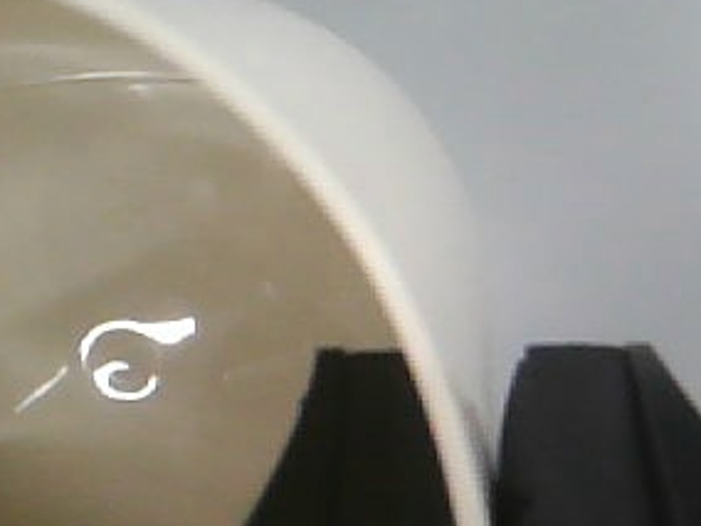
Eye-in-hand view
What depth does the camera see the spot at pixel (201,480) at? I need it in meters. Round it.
0.19 m.
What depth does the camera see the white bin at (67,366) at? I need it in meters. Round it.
0.19 m.
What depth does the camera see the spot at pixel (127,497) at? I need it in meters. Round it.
0.19 m.
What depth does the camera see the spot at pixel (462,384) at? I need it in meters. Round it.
0.10 m.
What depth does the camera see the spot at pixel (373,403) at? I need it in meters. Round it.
0.11 m.
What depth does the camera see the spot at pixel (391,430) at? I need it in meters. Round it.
0.11 m.
